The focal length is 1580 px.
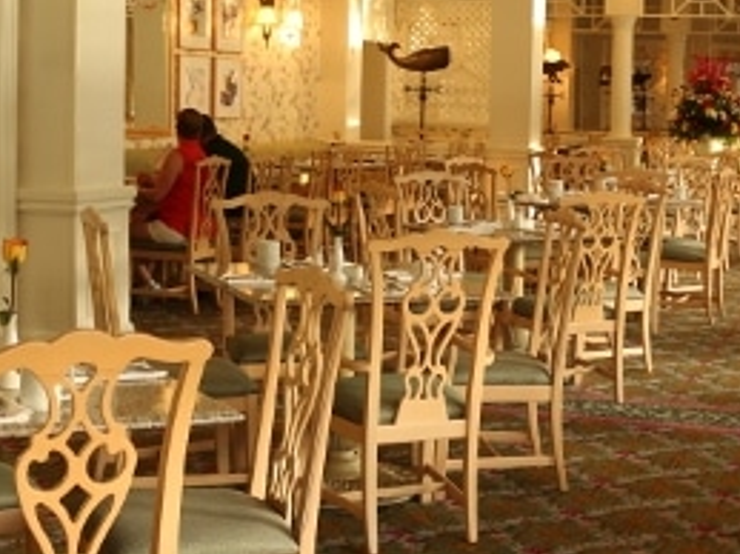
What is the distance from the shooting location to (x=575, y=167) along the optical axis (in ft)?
39.7

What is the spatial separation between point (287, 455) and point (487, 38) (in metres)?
16.7

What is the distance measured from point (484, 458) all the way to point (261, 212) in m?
1.88

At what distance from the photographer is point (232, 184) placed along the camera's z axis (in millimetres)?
10802

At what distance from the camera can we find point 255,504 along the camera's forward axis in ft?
12.6

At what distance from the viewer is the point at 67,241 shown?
8275 mm

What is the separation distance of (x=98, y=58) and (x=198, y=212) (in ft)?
6.89

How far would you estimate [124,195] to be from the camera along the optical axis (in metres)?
8.60

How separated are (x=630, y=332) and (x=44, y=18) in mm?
3863

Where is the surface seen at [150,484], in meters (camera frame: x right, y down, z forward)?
(-0.65, 0.61, 4.77)

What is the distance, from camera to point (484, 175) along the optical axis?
11010 millimetres

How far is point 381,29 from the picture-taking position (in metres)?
18.6

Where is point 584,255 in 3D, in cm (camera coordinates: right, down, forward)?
(100, -10, 736)

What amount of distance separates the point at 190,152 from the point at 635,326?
309 cm

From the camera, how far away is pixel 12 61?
8.22m

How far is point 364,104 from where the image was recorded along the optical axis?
58.9 ft

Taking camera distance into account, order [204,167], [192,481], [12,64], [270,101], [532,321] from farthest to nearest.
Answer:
[270,101] > [204,167] > [12,64] > [532,321] > [192,481]

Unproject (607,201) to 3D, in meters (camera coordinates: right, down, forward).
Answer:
(1.09, -0.35, 7.23)

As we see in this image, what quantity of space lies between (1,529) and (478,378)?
183cm

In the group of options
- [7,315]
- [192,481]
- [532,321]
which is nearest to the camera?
[7,315]

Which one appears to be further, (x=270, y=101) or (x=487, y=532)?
(x=270, y=101)

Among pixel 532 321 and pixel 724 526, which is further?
pixel 532 321

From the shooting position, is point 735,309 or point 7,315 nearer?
point 7,315
